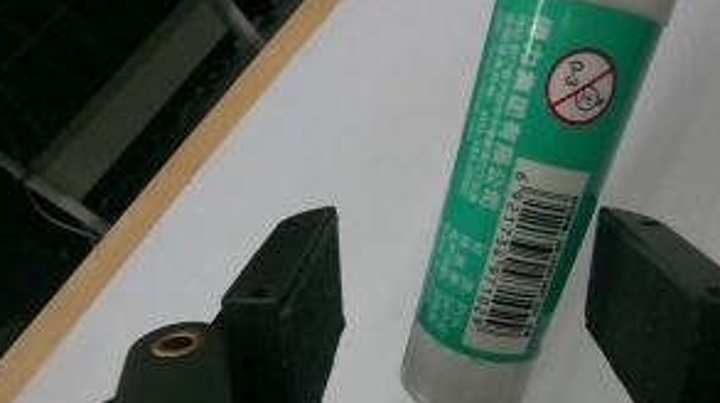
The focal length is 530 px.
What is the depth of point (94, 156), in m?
1.468
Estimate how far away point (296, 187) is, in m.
0.314
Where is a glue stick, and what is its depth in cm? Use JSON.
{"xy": [532, 200], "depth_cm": 9.1}
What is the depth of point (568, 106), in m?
0.085
